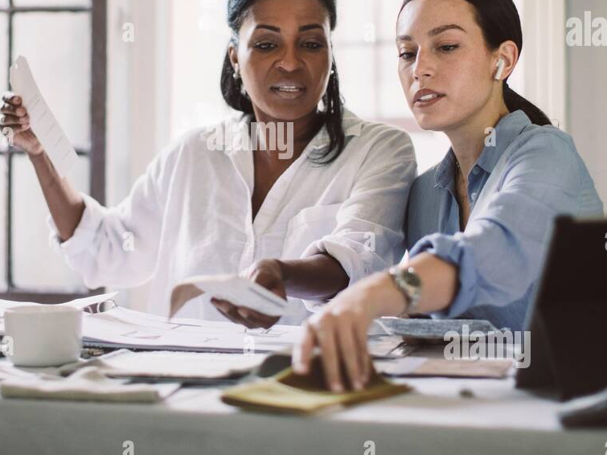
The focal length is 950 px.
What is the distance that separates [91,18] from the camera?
299 cm

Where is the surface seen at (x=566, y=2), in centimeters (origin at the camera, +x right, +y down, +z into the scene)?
(71, -61, 259)

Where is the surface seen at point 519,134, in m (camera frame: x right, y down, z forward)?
(0.34, -0.15, 1.52)

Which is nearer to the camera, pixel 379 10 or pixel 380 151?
pixel 380 151

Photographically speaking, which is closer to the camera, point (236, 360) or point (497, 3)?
point (236, 360)

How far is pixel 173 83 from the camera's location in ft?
10.4

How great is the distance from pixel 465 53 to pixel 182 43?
1.97m

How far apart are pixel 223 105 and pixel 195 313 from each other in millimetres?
2251

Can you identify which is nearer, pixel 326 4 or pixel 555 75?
pixel 326 4

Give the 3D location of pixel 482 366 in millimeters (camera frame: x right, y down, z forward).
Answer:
(212, 164, 1154)

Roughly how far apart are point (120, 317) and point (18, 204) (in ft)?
6.06

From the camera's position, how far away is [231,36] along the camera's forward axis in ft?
6.86

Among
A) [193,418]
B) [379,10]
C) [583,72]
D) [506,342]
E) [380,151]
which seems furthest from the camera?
[379,10]

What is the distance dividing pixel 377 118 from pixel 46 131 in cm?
391

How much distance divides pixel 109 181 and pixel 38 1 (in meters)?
0.65

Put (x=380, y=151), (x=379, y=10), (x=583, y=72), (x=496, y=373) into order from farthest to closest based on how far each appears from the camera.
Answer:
(x=379, y=10) → (x=583, y=72) → (x=380, y=151) → (x=496, y=373)

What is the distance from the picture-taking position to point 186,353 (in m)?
1.28

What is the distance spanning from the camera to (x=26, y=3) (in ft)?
10.1

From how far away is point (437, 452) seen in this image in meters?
0.88

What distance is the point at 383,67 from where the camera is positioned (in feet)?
18.1

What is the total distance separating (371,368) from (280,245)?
975 millimetres

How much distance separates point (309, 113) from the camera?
2.07m

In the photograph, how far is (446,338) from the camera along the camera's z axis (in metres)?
1.32
